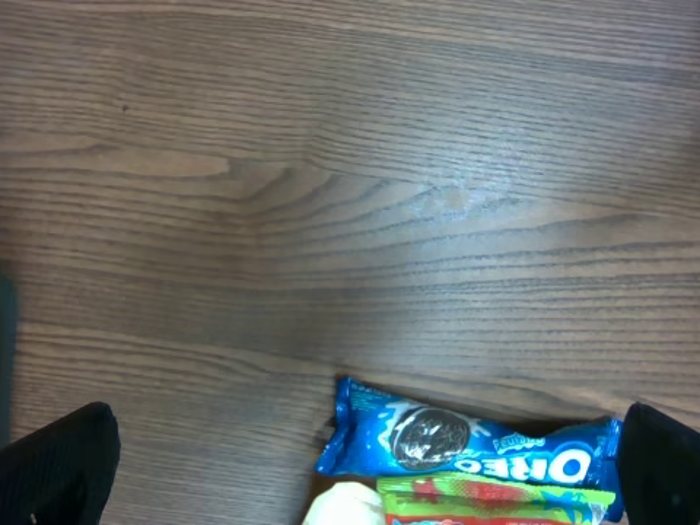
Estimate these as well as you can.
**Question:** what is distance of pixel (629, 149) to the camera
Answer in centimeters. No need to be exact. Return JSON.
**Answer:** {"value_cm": 30}

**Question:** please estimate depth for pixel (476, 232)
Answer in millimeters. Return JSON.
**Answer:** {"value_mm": 305}

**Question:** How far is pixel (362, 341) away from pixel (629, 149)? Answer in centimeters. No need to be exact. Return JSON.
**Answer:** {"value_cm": 21}

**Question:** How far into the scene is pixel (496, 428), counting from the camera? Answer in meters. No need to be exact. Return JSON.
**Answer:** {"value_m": 0.29}

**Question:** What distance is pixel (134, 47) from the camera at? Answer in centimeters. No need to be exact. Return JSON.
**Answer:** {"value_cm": 30}

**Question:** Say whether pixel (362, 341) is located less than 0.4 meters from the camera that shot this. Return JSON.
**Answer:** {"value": true}

